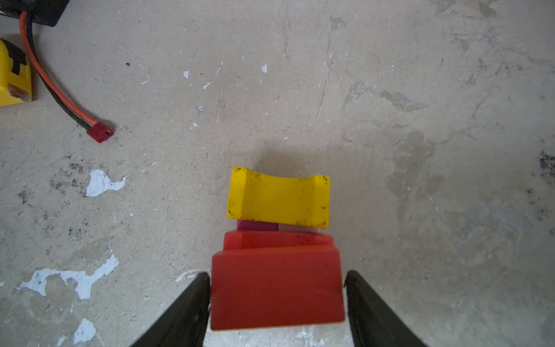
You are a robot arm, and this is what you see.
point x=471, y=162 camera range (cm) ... 16.4
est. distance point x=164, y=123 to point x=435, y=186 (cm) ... 23.1
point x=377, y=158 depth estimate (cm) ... 16.3
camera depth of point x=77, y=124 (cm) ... 16.5
